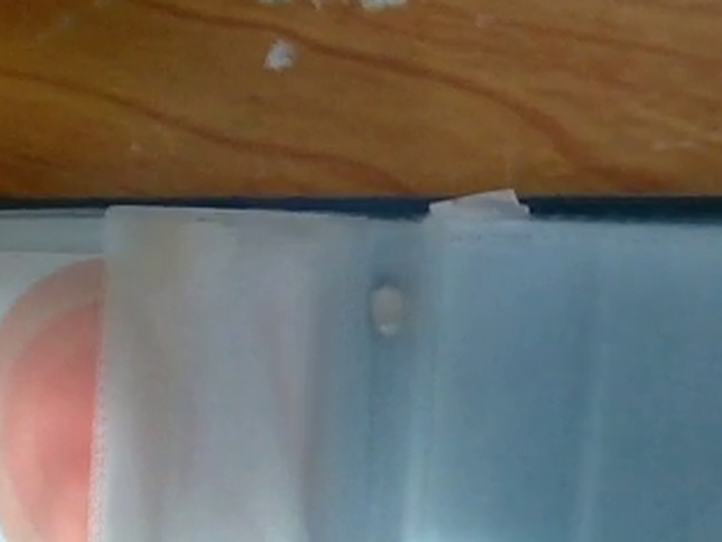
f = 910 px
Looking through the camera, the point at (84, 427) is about 0.131 meters away.
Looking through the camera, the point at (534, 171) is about 0.123 meters away.
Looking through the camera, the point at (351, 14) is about 0.130 meters away.
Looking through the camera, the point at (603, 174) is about 0.120 meters away.
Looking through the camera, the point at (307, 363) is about 0.122 meters away.
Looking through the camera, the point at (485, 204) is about 0.122 meters away.
